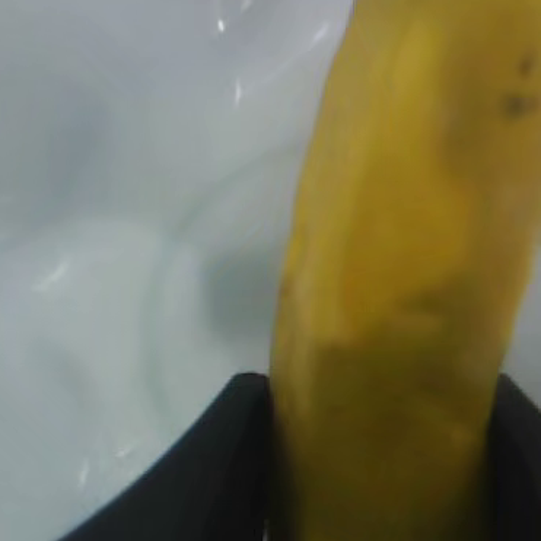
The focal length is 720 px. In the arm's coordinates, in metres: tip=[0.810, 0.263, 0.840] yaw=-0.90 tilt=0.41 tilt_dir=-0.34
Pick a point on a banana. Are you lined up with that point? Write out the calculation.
Banana: pixel (430, 231)
Going straight down, the gripper lands at: (371, 426)
Offset right in the image ≈ -0.002 m
Offset up in the image ≈ 0.036 m
Image right, in the arm's axes = (cos(yaw), sin(yaw)) = (cos(-0.90), sin(-0.90)) = (0.622, -0.783)
Image up, in the arm's axes = (-sin(yaw), cos(yaw)) = (0.783, 0.622)
Move = offset right * image right + offset up * image up = -0.002 * (0.622, -0.783) + 0.036 * (0.783, 0.622) = (0.027, 0.024) m
Goal = tip + move = (0.810, 0.263) + (0.027, 0.024) = (0.837, 0.287) m
Length of the move = sqrt(0.027^2 + 0.024^2) = 0.036 m
Lined up (within 0.02 m)? 0.036 >= 0.02, so no
